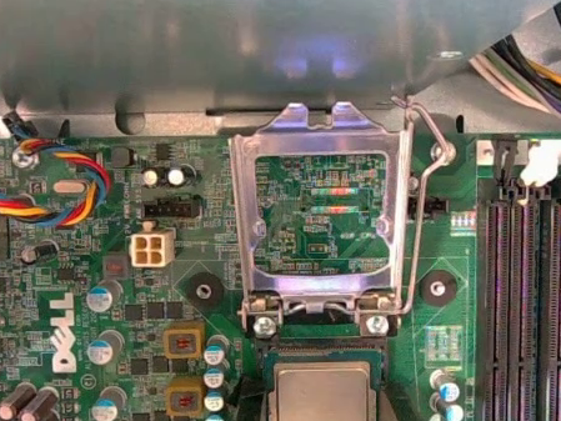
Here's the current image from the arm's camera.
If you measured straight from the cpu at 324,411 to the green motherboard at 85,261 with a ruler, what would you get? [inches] 3.5
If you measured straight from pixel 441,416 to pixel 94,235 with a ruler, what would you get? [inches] 5.0
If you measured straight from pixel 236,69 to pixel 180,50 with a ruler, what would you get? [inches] 0.7
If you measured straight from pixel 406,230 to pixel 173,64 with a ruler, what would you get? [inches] 3.7
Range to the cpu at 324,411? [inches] 6.0
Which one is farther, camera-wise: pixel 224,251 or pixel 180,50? pixel 224,251
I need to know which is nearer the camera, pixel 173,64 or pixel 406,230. pixel 173,64
